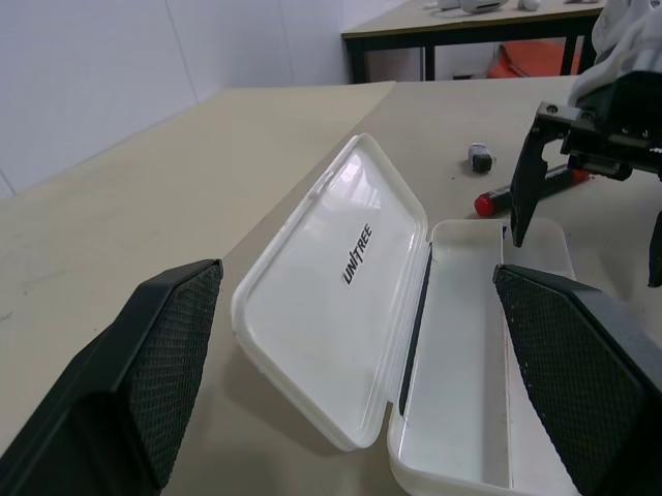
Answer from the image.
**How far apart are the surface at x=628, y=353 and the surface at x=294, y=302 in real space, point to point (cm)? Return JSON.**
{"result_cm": 12.1}

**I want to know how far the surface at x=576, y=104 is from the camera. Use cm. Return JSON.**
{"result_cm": 23.7}

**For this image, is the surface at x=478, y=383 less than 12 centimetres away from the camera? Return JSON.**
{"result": false}

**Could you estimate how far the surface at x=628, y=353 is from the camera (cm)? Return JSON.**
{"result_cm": 6.1}

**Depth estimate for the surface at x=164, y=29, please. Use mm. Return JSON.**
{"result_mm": 715}

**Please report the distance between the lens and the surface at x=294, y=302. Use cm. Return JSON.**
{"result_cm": 16.6}

